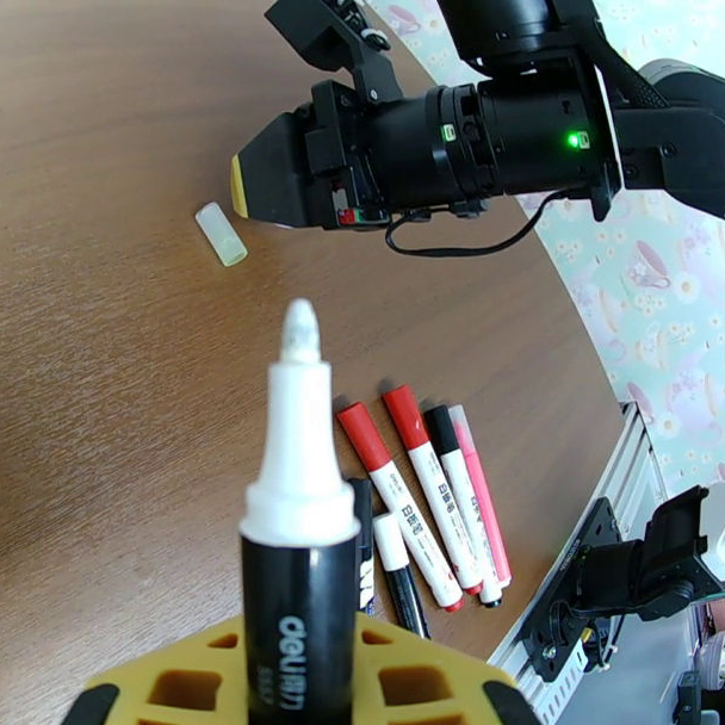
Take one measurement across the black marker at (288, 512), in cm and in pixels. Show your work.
True size ≈ 1.3 cm
Opposite edges: (247, 512), (352, 512)
Size in pixels = 352 - 247 = 105 px
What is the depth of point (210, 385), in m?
0.25
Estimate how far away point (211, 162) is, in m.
0.30
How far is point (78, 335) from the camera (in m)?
0.22
